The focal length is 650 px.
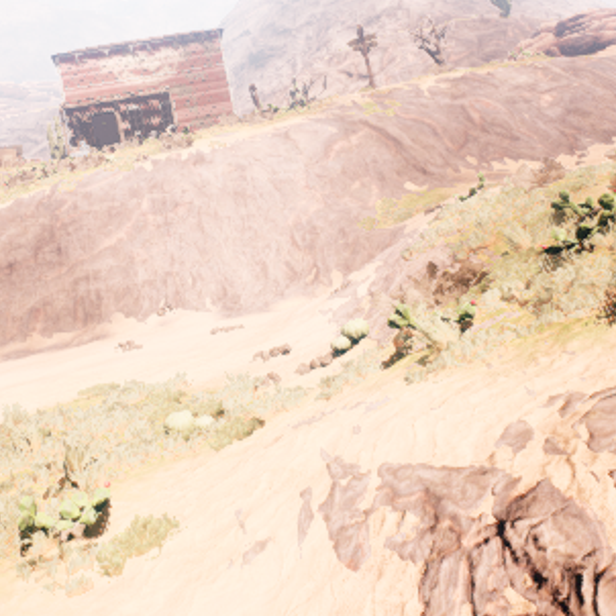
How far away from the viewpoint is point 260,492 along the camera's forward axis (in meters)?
4.98

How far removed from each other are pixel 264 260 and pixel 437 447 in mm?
15582

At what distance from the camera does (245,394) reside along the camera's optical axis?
28.0ft

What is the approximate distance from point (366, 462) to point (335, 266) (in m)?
14.3

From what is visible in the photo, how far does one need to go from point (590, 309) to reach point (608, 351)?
0.84 metres

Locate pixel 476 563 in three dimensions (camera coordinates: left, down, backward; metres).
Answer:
(-0.68, 1.05, -3.27)

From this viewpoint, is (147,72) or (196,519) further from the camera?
(147,72)

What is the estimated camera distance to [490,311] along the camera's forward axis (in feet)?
21.2

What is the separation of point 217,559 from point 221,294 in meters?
14.2

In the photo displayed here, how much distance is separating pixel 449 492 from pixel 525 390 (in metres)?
0.85

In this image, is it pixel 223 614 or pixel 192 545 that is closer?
pixel 223 614

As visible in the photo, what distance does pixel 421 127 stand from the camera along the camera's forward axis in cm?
2257

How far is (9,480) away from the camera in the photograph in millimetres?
6839

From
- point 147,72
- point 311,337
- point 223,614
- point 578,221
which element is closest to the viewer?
point 223,614

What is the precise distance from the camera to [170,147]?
2319cm

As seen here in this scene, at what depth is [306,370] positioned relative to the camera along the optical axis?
29.9 feet

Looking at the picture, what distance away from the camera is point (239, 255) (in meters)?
19.5

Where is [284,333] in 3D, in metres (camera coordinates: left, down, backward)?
(0.49, 0.38, -12.07)

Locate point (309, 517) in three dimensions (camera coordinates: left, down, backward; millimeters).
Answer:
(39, 1222, -4380)

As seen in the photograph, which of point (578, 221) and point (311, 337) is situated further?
point (311, 337)

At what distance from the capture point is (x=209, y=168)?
21497 mm

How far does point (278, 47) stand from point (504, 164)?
169 ft

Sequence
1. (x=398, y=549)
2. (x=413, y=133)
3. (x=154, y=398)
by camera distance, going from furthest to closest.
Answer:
(x=413, y=133)
(x=154, y=398)
(x=398, y=549)
